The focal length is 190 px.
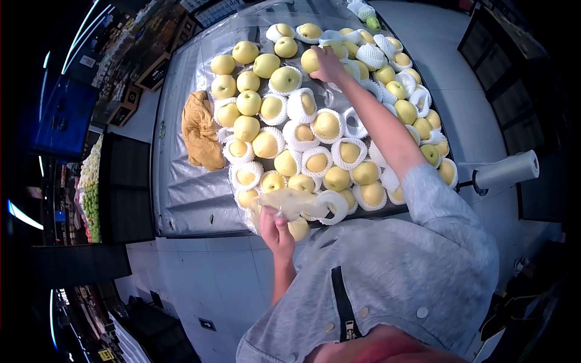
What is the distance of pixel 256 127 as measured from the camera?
1.795 feet

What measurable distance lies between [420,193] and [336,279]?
0.194 metres

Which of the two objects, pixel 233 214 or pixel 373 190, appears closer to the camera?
pixel 373 190

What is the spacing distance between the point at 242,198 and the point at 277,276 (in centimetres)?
31.6

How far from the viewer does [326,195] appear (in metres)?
0.542

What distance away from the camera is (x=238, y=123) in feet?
1.729

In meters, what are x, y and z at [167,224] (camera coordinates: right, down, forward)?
(-0.735, 0.215, 0.888)

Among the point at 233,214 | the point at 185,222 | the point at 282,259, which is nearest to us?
the point at 282,259

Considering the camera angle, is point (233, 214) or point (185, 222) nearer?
point (233, 214)

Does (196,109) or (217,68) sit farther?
(196,109)

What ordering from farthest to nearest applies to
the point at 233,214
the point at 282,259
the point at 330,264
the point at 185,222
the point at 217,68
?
the point at 185,222 > the point at 233,214 > the point at 217,68 > the point at 282,259 > the point at 330,264

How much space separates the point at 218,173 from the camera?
2.331ft

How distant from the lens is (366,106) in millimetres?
352

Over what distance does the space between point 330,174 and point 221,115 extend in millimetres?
391

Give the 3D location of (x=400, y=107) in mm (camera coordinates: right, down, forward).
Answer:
(343, -260, 488)

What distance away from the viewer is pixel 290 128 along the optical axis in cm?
53.0

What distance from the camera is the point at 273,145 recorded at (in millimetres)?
555

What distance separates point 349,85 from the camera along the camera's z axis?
368 millimetres

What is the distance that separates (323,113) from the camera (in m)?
0.515

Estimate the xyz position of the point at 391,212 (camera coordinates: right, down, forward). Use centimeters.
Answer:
(33.8, 8.4, 57.6)

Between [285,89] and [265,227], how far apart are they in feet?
1.311

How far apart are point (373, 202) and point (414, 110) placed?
1.110 ft

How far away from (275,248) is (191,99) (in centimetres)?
60.0
